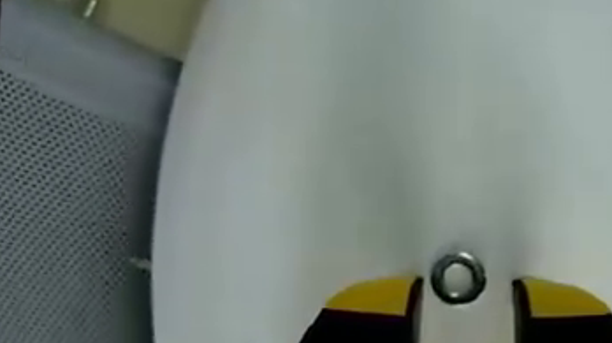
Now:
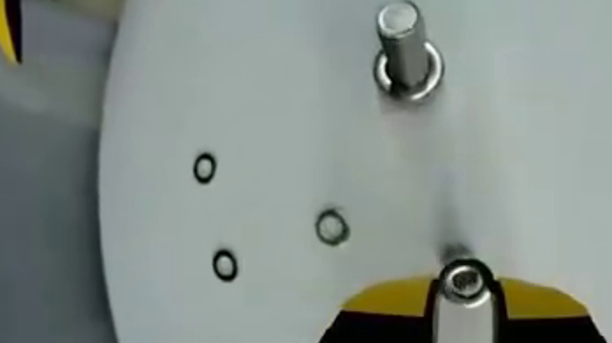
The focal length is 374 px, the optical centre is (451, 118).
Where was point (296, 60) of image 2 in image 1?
[561, 266]
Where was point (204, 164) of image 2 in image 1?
out of view
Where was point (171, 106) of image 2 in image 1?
[292, 284]
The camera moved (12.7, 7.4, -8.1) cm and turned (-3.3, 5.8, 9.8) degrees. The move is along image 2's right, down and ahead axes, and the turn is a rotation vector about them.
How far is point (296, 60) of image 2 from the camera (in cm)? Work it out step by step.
In image 1: (561, 266)
Lens distortion: too large to triangulate
Depth ≈ 20.8 cm
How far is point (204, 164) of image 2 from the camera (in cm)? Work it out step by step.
In image 1: out of view, so can't triangulate
Depth ≈ 19.0 cm
